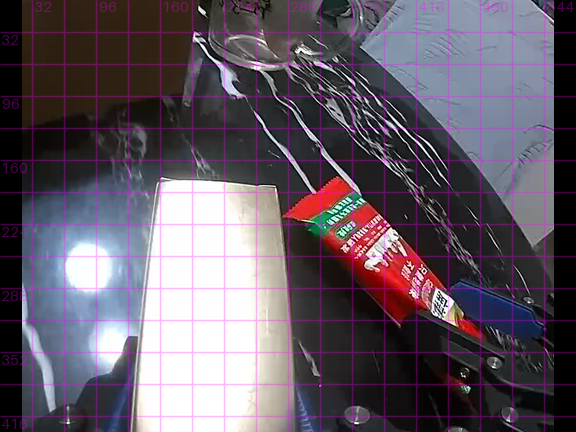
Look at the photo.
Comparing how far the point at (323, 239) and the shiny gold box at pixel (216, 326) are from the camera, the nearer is the shiny gold box at pixel (216, 326).
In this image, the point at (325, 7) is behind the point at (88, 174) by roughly one hundred seventy-six centimetres.
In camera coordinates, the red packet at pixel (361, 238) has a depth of sixteen centimetres.
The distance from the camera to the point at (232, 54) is twenty-five centimetres.
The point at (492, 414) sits nine centimetres from the camera.
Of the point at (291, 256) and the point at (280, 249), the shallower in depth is the point at (280, 249).
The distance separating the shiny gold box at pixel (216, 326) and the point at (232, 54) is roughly twenty-two centimetres.
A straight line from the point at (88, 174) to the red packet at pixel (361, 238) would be thirteen centimetres long.
